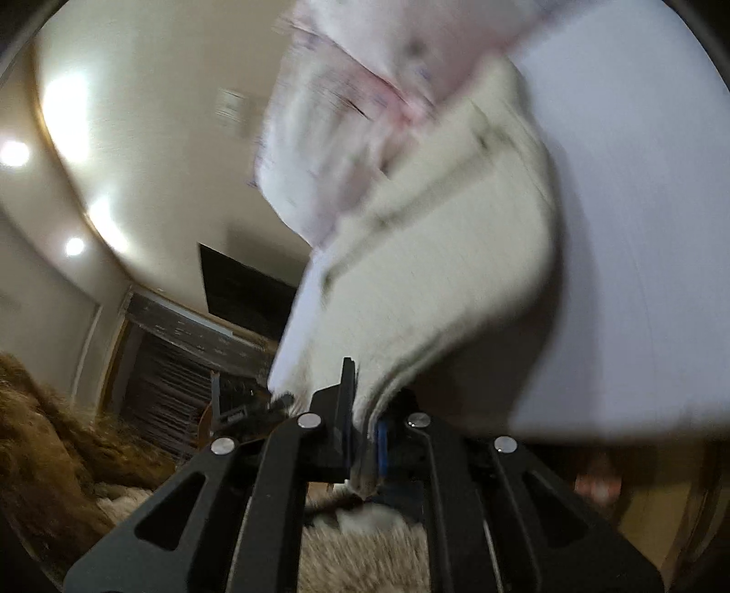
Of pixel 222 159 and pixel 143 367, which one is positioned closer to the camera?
pixel 222 159

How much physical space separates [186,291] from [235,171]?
7.319ft

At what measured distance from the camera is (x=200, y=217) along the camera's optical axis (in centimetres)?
123.9

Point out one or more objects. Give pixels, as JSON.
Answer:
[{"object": "shaggy rug", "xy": [365, 548]}]

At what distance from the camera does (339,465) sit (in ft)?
0.234

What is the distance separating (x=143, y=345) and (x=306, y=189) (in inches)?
166.38

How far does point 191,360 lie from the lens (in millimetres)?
3390

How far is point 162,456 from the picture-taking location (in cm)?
300.9

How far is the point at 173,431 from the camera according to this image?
11.035 feet

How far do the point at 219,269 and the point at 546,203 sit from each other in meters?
1.468

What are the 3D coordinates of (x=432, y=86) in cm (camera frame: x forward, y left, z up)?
(35.0, -11.2, 35.0)

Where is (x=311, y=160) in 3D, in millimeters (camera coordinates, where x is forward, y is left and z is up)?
(572, 118, 317)

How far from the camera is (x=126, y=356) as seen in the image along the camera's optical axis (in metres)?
3.162

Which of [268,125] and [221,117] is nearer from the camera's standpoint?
[268,125]

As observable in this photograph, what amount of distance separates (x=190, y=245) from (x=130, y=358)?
326.3 centimetres

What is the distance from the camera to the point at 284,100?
1.620 ft

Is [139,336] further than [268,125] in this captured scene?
Yes

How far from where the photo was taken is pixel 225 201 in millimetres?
1074
